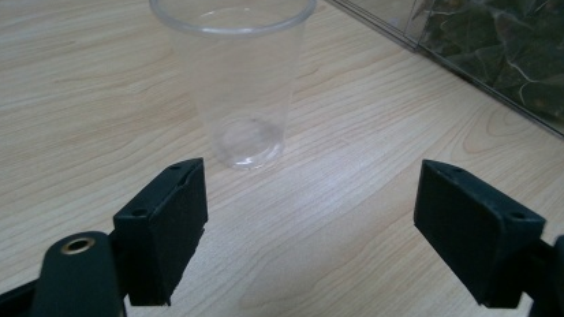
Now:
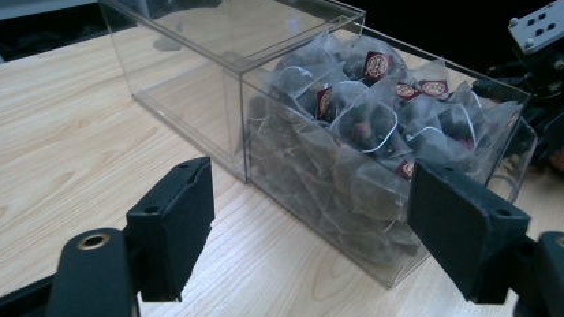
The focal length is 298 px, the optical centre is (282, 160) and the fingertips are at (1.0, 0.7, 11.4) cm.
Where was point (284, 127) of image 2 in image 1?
out of view
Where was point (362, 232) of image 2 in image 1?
[554, 80]
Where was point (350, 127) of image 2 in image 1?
out of view
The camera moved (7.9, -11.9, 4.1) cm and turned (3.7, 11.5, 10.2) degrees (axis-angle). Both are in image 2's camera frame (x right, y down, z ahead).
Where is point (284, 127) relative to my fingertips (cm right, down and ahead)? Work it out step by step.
In image 1: out of view, so can't triangulate
Depth ≈ 19.7 cm
Right of the camera = (x - centre x) · depth / focal length = (284 - 282) · 19.7 / 298 = 0.1 cm
Down from the camera = (y - centre y) · depth / focal length = (127 - 160) · 19.7 / 298 = -2.2 cm
From the fingertips = (right, down, depth) - fingertips = (0.1, -2.2, 19.7) - (1.0, 0.7, 11.4) = (-0.9, -2.9, 8.3) cm
If I closed now, would that point be between the fingertips? no
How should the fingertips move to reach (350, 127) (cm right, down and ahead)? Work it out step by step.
In image 1: out of view, so can't triangulate
Depth ≈ 17.6 cm
Right of the camera = (x - centre x) · depth / focal length = (350 - 282) · 17.6 / 298 = 4.0 cm
Down from the camera = (y - centre y) · depth / focal length = (127 - 160) · 17.6 / 298 = -1.9 cm
From the fingertips = (right, down, depth) - fingertips = (4.0, -1.9, 17.6) - (1.0, 0.7, 11.4) = (3.0, -2.6, 6.2) cm
If I closed now, would that point be between the fingertips? no
